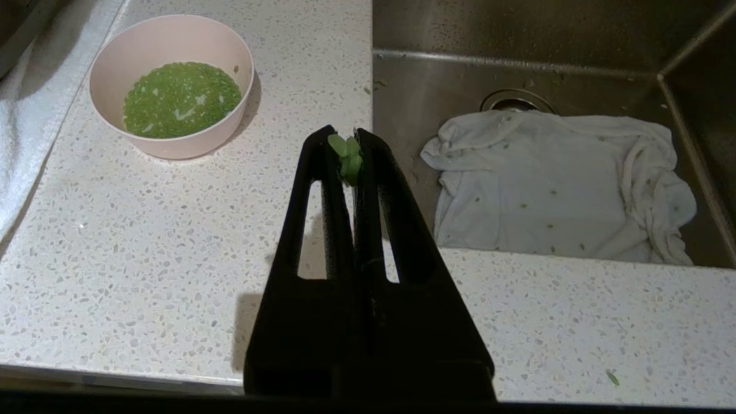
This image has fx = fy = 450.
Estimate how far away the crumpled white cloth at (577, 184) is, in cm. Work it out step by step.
Actual span ~ 30.1 cm
Edges: (439, 174), (692, 194)
Apparent span = sqrt((692 - 439)**2 + (194 - 174)**2) = 254 px
Distance = focal length * actual span / apparent span = 450 * 30.1 / 254 = 53.3 cm
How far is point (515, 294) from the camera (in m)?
0.302
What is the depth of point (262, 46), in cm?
39.2
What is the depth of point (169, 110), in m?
0.353
